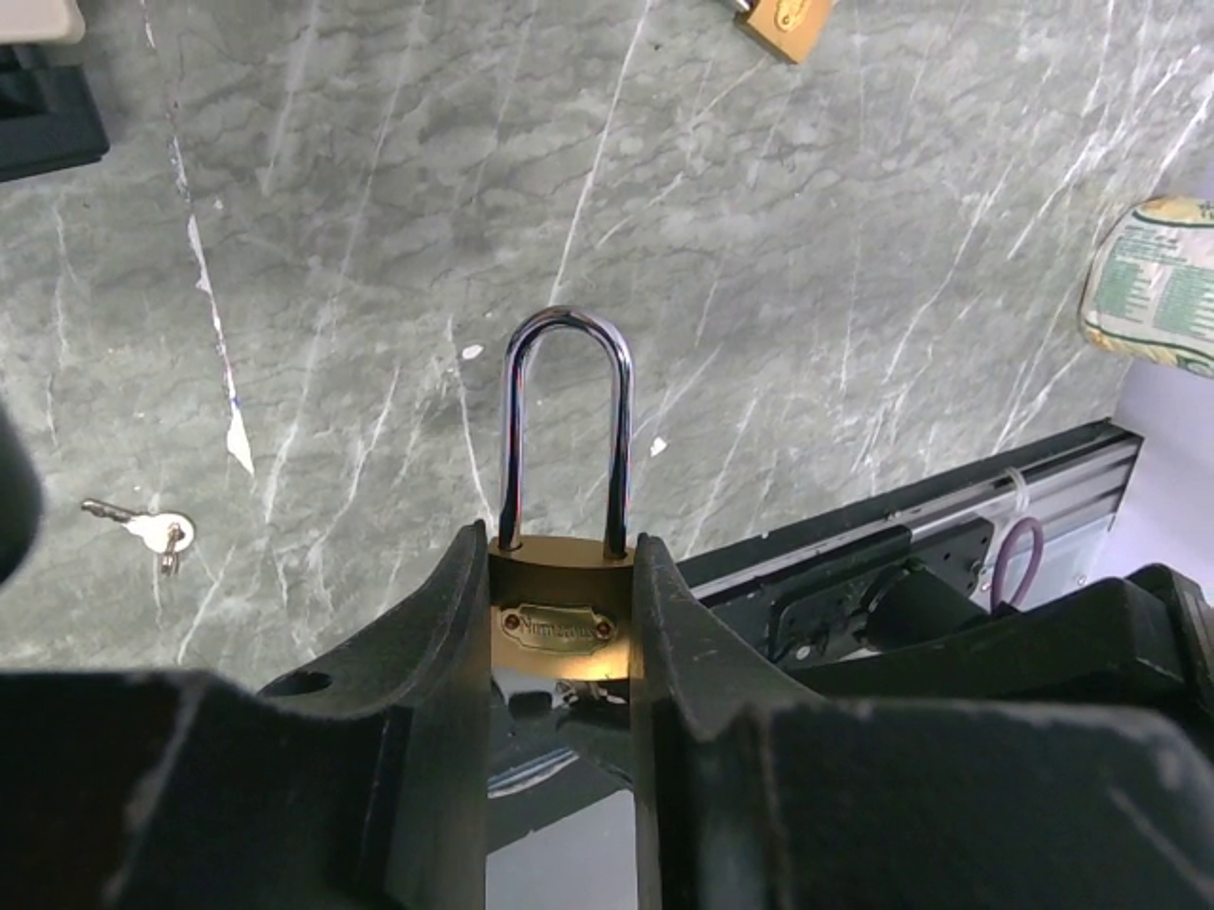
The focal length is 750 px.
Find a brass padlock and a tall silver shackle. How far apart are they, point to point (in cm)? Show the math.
Brass padlock: pixel (558, 588), depth ≈ 14.6 cm
Tall silver shackle: pixel (558, 317), depth ≈ 13.9 cm
Difference in the image plane ≈ 5.2 cm
Depth difference = 14.6 - 13.9 = 0.7 cm
Distance = √(difference in the image plane² + depth difference²) = √(5.2² + 0.7²) = 5.2 cm
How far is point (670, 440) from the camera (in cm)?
35.3
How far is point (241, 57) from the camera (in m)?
0.21
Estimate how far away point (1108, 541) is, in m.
0.66
